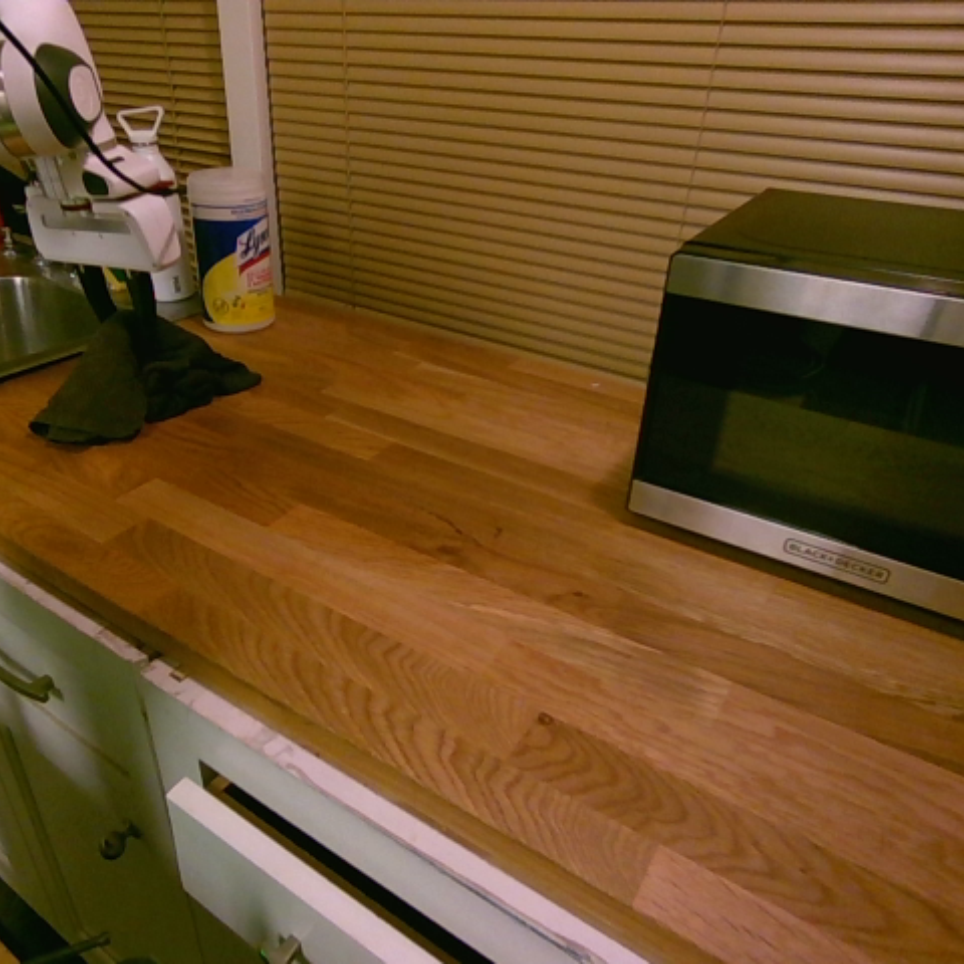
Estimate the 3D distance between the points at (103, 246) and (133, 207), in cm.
8.0
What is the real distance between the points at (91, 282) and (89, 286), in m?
0.008
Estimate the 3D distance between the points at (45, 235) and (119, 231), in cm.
13.0
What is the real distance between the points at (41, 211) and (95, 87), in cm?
19.0
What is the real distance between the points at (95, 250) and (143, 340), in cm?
10.8
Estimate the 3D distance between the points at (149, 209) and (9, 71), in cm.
16.9
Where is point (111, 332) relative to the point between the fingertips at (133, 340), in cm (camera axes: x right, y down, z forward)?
-2.5, -0.9, -0.1
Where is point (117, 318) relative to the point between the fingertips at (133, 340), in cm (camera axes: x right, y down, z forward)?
-1.9, -2.6, 0.1
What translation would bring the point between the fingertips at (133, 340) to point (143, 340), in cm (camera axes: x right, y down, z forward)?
2.0, 0.5, -2.8
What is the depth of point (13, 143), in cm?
69.5
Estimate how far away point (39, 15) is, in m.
0.707
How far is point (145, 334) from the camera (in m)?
0.902
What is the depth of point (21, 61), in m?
0.662
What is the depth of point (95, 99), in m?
0.730
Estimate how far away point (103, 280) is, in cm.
90.5
